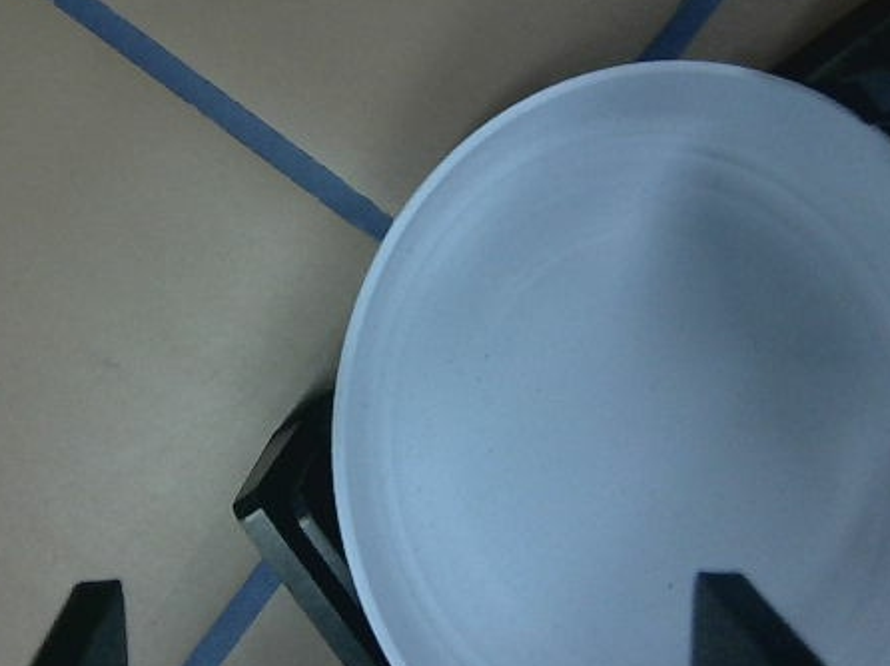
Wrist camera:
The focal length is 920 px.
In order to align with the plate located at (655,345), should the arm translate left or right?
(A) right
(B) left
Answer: (A) right
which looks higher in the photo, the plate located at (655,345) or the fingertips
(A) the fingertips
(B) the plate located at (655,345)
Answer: (B) the plate located at (655,345)
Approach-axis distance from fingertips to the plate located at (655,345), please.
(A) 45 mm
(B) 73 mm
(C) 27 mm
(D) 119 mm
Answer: (D) 119 mm
